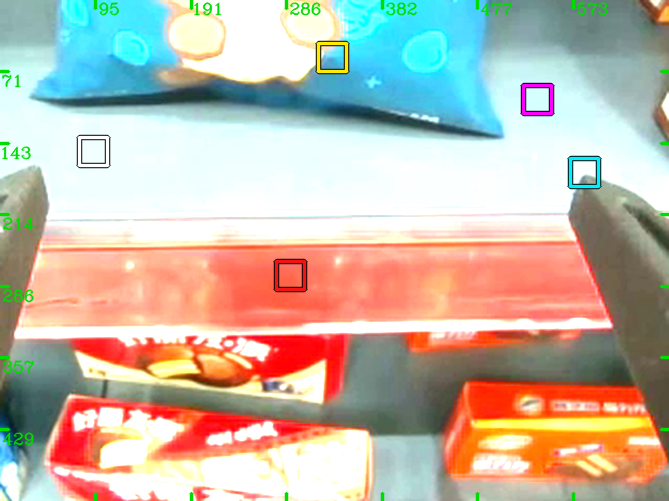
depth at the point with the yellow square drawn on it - 26.3 centimetres
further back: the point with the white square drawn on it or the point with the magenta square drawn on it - the point with the magenta square drawn on it
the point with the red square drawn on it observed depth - 27.5 centimetres
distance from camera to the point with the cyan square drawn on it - 29.2 centimetres
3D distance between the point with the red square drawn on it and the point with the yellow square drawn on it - 8.7 centimetres
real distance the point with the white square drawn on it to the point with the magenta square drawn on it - 20.0 centimetres
